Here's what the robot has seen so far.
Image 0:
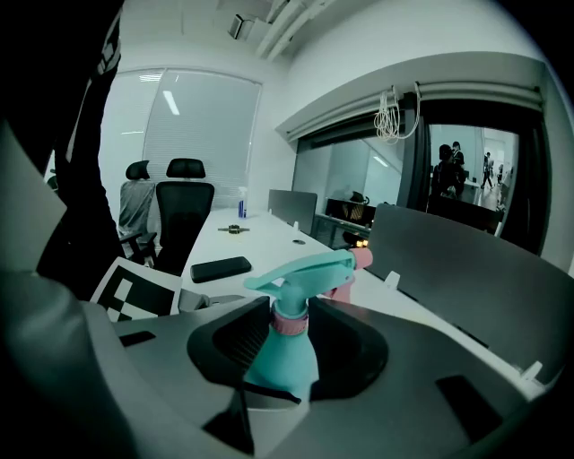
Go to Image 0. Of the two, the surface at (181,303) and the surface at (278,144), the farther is the surface at (278,144).
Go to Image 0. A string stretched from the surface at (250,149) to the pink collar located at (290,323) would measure 172.1 cm.
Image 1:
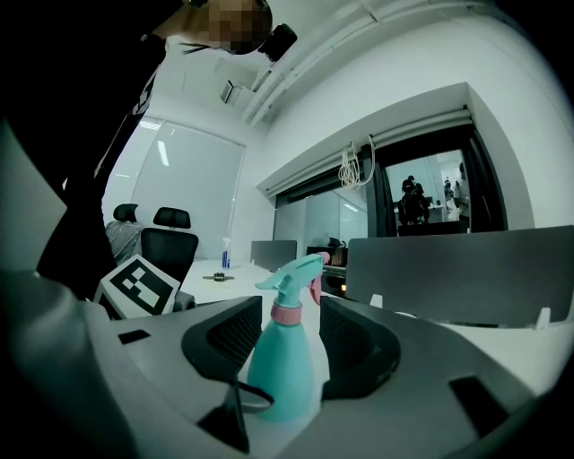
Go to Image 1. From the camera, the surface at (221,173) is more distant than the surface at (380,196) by 78.7 cm.
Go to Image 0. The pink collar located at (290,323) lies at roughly 8.5 cm from the camera.
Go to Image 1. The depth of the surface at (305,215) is 218.2 cm.
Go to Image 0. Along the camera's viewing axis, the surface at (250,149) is 140.2 cm out.
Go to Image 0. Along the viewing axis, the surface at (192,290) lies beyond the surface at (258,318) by 18.5 cm.
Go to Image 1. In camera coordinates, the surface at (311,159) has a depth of 112.0 cm.
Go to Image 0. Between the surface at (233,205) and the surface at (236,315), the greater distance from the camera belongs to the surface at (233,205).
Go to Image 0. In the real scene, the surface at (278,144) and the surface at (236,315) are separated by 182.1 cm, point to point.
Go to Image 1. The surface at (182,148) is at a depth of 125.8 cm.
